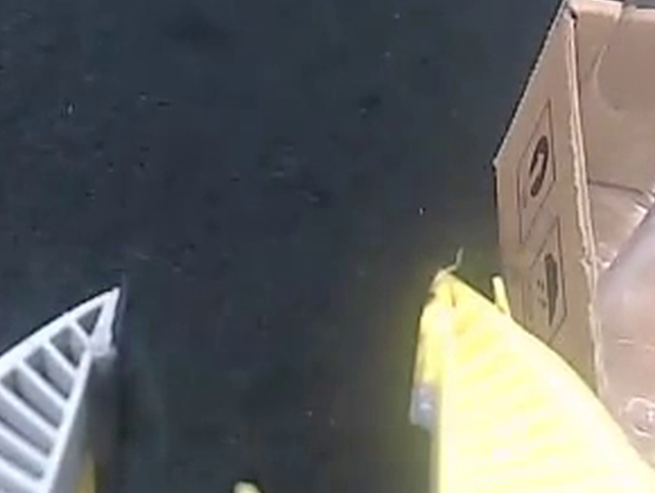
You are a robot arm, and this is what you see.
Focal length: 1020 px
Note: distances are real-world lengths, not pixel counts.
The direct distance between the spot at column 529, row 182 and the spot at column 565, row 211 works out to 3 cm.
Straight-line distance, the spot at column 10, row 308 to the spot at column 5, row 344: 1 cm.
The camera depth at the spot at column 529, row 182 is 22 cm.
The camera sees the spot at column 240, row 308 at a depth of 22 cm.
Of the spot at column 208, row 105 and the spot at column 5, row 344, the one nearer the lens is the spot at column 5, row 344.
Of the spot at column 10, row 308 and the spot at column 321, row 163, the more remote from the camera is the spot at column 321, row 163.
